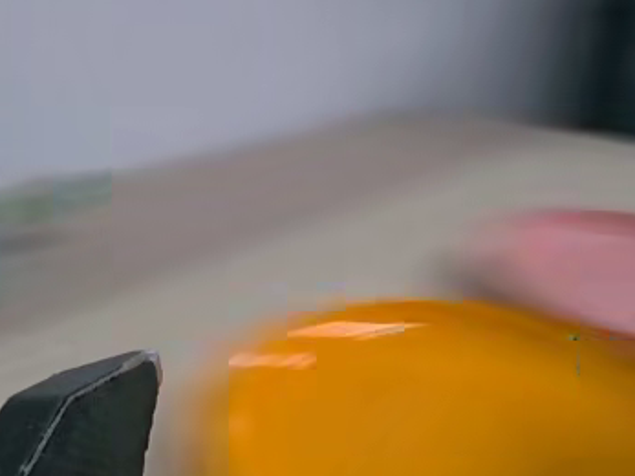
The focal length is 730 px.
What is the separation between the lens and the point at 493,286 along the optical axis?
42.8cm

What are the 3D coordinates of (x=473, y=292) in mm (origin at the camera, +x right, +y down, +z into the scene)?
(93, 33, 426)

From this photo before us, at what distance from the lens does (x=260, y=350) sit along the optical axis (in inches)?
12.95

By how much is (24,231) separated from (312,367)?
274 millimetres

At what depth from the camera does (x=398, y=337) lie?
0.36 meters

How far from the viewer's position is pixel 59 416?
70mm

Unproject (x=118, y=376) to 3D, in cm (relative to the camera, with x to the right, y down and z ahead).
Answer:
(-2.4, 1.6, 8.5)

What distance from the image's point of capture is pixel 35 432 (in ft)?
0.22

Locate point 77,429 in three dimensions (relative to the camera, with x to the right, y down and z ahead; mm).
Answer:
(-25, 20, 73)

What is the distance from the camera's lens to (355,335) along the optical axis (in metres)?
0.35

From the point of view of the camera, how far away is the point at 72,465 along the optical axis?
0.231 feet

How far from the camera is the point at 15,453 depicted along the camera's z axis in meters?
0.07

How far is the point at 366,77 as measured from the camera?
35.88 inches
